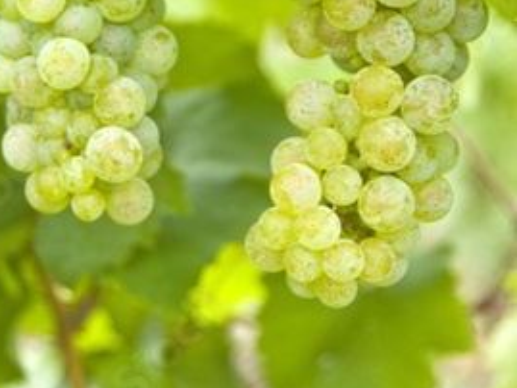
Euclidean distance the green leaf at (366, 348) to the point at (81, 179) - 328 millimetres
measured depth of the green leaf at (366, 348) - 728 millimetres
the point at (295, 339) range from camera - 724 millimetres
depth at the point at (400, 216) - 428 millimetres
